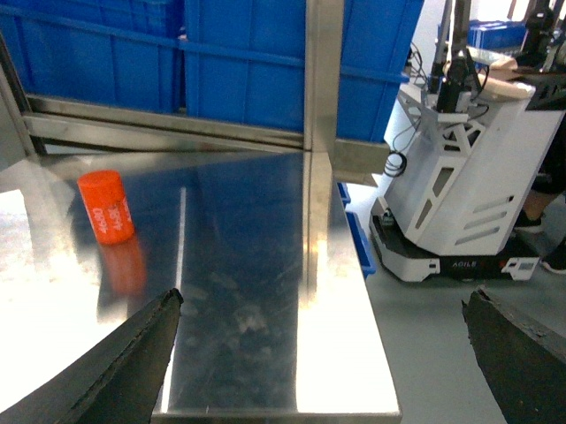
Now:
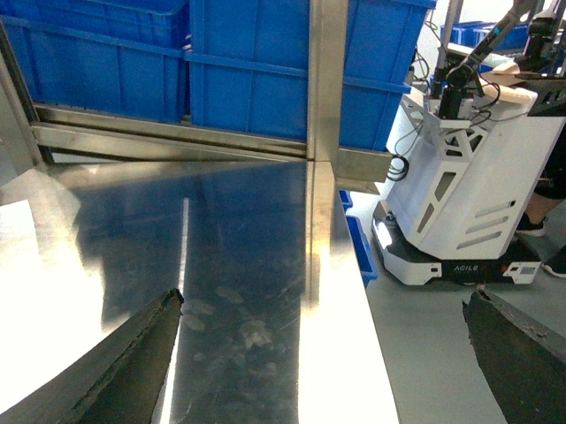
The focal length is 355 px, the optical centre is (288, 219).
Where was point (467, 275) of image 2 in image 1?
[465, 271]
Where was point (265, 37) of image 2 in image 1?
[261, 26]
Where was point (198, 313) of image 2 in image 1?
[191, 298]
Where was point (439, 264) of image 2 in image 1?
[437, 260]
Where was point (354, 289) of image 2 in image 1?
[352, 275]
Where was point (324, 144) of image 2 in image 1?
[321, 134]
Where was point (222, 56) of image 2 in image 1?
[218, 45]
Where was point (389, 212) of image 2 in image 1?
[387, 208]
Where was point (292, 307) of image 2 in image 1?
[288, 293]
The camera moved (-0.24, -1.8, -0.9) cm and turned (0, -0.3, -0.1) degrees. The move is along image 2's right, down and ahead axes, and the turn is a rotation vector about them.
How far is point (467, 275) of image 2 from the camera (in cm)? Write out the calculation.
Same point in image 1: (465, 271)
Lens distortion: small
Without the rotation = (465, 271) rotated by (0, 0.3, 0.1) degrees = (467, 271)
Shift in y = 271 - 275 = -4 px, too small to triangulate
Depth: about 153.4 cm
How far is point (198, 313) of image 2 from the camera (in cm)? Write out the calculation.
Same point in image 1: (191, 298)
Lens distortion: small
Without the rotation = (191, 298) rotated by (0, 0.3, 0.1) degrees = (193, 298)
Shift in y = 298 - 313 = -15 px
Pixels from centre = 298 - 219 = 79 px
Depth = (focal length * move down - pixels from centre * move ahead) / shift = (355 * (-1.8) - 79 * (-0.9)) / (-15) = (-639 - (-71.1)) / (-15) = -567.9 / (-15) = 37.9 cm
